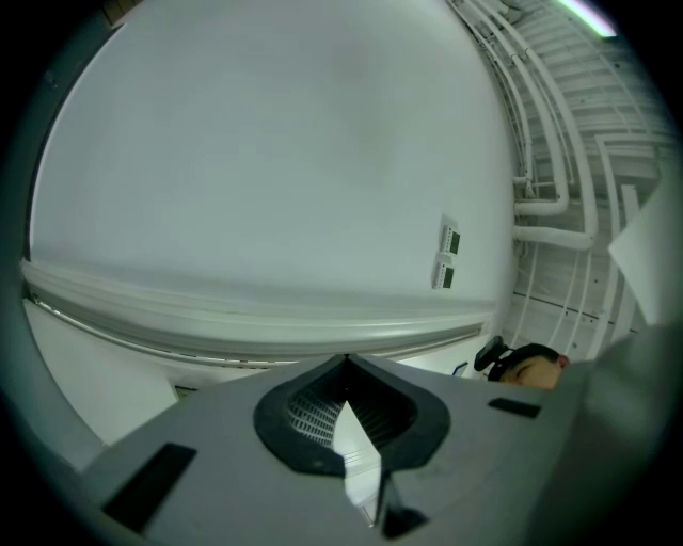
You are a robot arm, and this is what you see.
**Tell me whether pixel column 223, row 325 is closer to the camera than pixel column 369, row 348. Return a boolean.**
true

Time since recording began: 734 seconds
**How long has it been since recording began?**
734 seconds

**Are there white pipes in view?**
Yes, there are.

**camera to pixel column 259, row 199 distance pls
Don't use digits.**
nine inches

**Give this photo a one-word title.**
Workspace

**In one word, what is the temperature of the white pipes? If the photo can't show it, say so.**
Unknown

**Let me check the distance from the point at column 267, row 159 to pixel column 223, row 325. Don't use digits.**
twelve inches

**Range to the point at column 267, row 159? Don't use digits.**
nine inches

